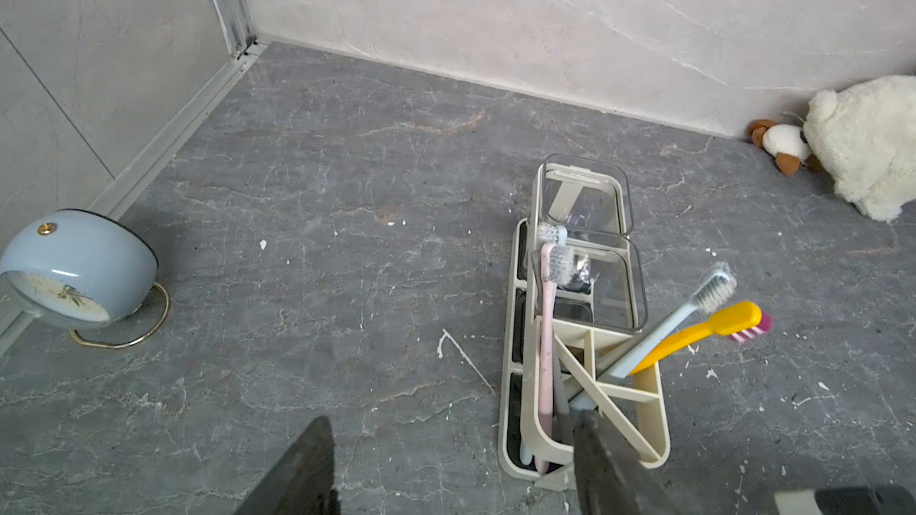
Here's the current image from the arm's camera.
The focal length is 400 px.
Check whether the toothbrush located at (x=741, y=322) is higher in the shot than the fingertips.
yes
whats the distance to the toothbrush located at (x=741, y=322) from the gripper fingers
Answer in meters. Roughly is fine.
0.17
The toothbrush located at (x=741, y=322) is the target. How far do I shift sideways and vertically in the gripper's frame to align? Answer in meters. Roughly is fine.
0.14 to the right, 0.04 down
